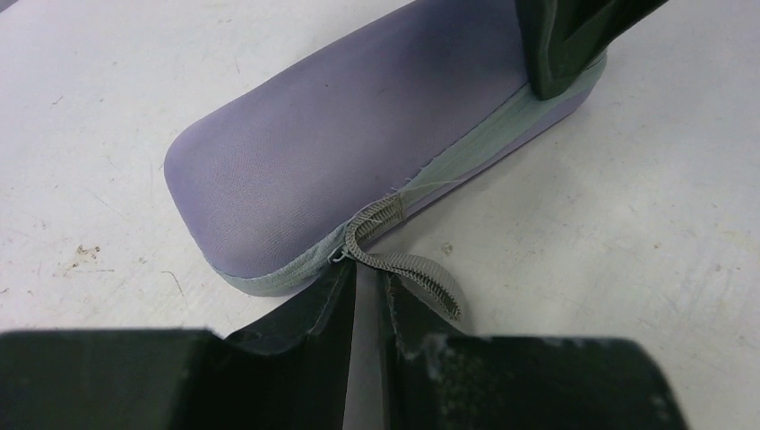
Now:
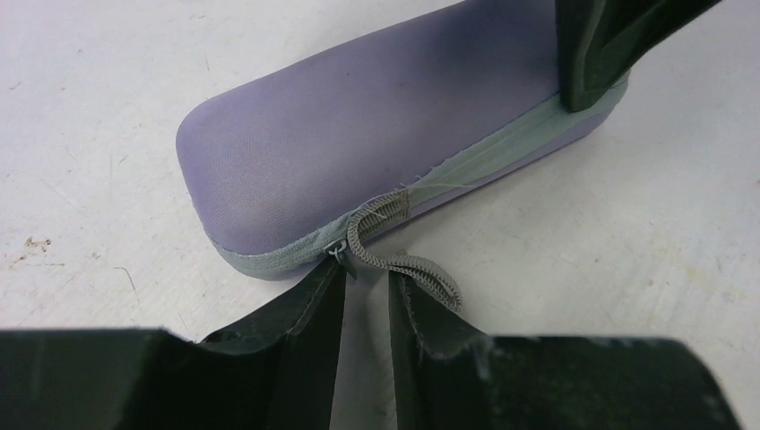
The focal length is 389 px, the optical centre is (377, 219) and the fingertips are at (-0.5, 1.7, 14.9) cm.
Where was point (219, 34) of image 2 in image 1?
[246, 37]
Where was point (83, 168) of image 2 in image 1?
[125, 176]
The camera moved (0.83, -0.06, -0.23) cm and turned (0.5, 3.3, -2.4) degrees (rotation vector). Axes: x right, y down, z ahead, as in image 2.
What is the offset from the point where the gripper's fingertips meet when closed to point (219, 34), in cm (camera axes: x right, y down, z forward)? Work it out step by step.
Match in image 1: (246, 37)
Lens distortion: small, but the parallax is too slight for a reliable depth
Depth by eye ~ 26.3 cm
Right of the camera ~ -10.9 cm
Down from the camera ~ -12.7 cm
From the fingertips = (right, down, depth) - fingertips = (-10.9, -12.7, 26.3) - (-0.5, 1.7, 14.9) = (-10.4, -14.4, 11.4) cm
Between the fingers? no
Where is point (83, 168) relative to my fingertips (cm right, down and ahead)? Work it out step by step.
Match in image 1: (125, 176)
Lens distortion: small, but the parallax is too slight for a reliable depth
Depth by eye ~ 21.7 cm
Right of the camera ~ -16.7 cm
Down from the camera ~ -2.9 cm
From the fingertips = (right, down, depth) - fingertips = (-16.7, -2.9, 21.7) - (-0.5, 1.7, 14.9) = (-16.2, -4.6, 6.8) cm
Between the fingers? no
